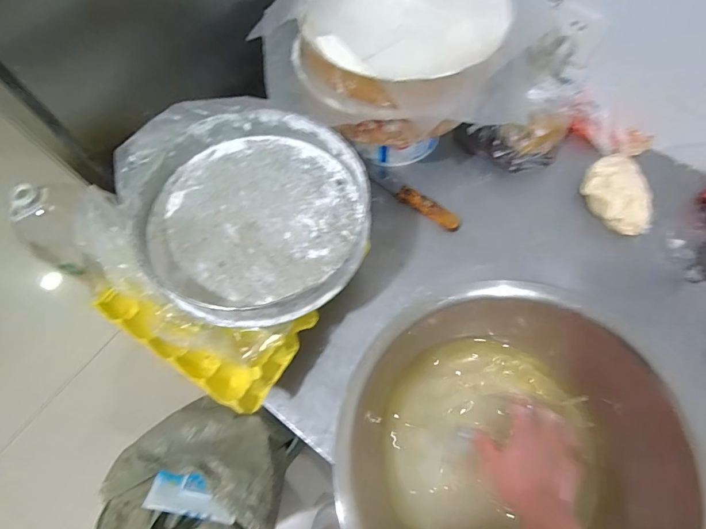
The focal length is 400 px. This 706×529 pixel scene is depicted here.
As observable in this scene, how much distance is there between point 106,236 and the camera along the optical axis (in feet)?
1.704

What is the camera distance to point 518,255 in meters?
0.701

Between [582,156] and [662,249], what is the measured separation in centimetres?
21.7

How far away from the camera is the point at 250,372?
1.684ft

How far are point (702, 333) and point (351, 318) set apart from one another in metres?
0.554

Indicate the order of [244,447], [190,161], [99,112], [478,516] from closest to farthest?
1. [478,516]
2. [190,161]
3. [99,112]
4. [244,447]

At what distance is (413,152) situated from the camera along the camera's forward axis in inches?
29.91

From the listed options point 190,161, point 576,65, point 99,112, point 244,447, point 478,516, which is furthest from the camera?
point 244,447

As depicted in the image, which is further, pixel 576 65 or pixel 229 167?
pixel 576 65

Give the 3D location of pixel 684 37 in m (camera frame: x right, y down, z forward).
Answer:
(0.612, -0.419, 0.742)

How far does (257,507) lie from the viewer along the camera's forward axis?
0.840m

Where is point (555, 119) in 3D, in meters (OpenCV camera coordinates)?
(0.354, -0.253, 0.703)

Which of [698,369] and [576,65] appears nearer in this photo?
[698,369]

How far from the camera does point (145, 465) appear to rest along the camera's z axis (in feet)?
3.006

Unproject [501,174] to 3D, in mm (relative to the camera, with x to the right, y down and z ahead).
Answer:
(281, -171, 763)

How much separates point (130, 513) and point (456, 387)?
2.851ft

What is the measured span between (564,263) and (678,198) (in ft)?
0.913

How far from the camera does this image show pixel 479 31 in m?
0.577

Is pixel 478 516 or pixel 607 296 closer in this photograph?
pixel 478 516

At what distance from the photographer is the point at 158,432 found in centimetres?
91.4

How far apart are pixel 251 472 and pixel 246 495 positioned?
0.138ft

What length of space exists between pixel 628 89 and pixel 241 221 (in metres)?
0.785

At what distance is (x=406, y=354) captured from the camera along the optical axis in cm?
59.4
